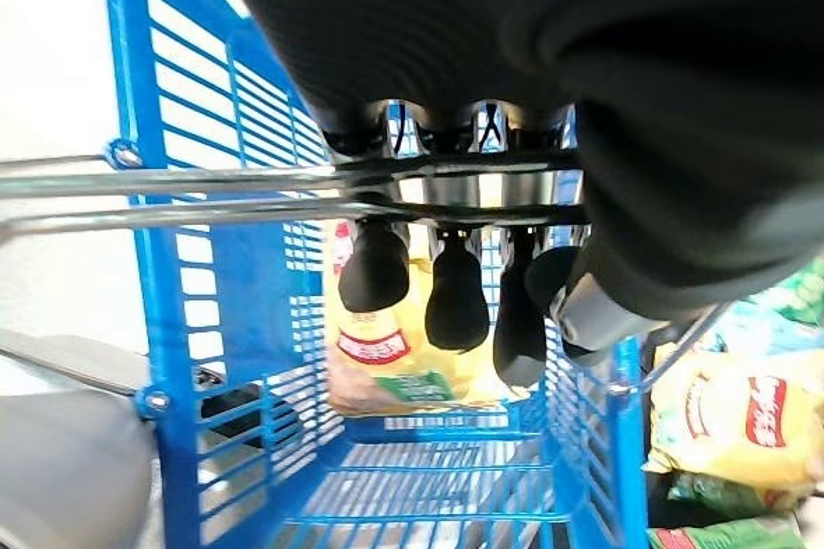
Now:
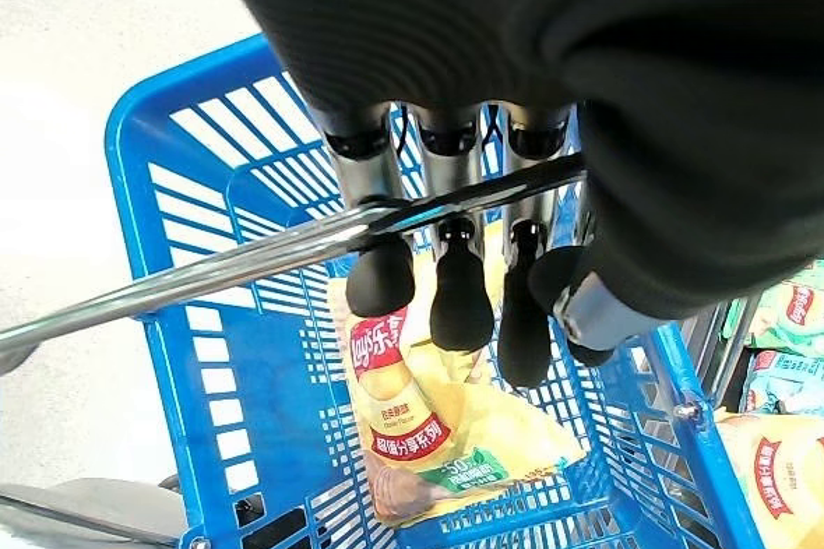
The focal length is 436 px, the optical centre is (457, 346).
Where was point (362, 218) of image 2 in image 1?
moved
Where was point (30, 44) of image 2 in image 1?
out of view
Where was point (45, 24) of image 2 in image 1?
out of view
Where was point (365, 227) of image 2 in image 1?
moved
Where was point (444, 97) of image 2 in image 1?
on the gripper
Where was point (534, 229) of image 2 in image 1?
on the gripper
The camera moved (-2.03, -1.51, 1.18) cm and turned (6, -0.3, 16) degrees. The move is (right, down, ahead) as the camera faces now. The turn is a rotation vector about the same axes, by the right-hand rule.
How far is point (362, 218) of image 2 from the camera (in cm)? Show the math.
In image 1: it moved, so can't triangulate
Depth ≈ 10.3 cm
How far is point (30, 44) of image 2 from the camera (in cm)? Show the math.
In image 1: out of view, so can't triangulate
Depth ≈ 103.2 cm
